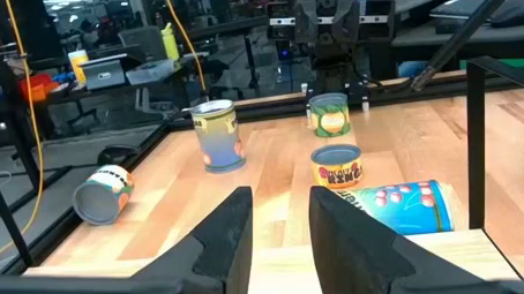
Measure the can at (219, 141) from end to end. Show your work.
True size ≈ 11.3 cm
Opposite edges: (210, 101), (226, 171)
Size in pixels = sqrt((226 - 210)^2 + (171 - 101)^2) = 72 px
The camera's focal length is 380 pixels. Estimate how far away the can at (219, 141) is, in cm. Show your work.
Depth = focal length * true size / size in pixels = 380 * 11.3 / 72 = 59.6 cm
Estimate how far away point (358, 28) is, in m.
0.546
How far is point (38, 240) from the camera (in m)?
0.455
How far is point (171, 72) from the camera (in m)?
2.123
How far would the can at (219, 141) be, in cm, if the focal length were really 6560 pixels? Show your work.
Depth = focal length * true size / size in pixels = 6560 * 11.3 / 72 = 1029.6 cm
